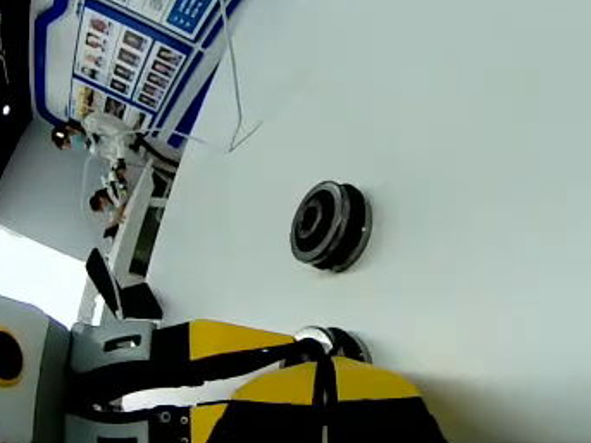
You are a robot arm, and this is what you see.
Q1. Estimate the camera's range to the dark disc seen at (x=331, y=223). Answer in millimeters.
A1. 162 mm.

Q2. Estimate the camera's range to pixel (x=102, y=359). Answer in millimeters.
A2. 155 mm.

Q3. Estimate the camera's range to pixel (x=35, y=238). Answer in millimeters.
A3. 3485 mm.

